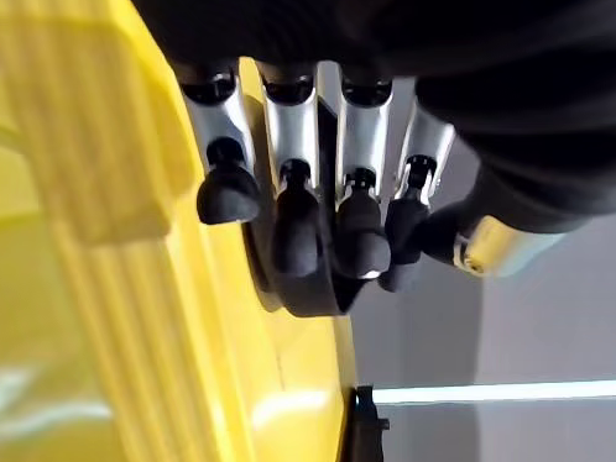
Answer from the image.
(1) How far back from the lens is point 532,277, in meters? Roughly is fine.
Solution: 0.78 meters
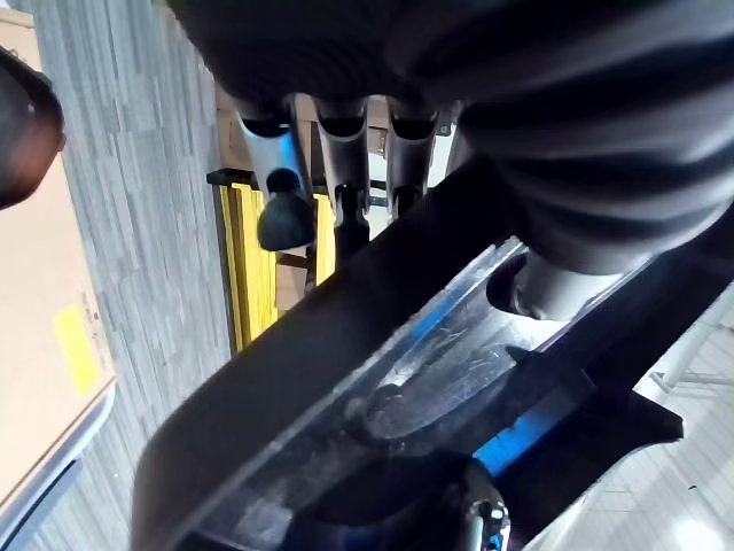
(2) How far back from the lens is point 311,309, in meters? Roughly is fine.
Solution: 0.09 meters
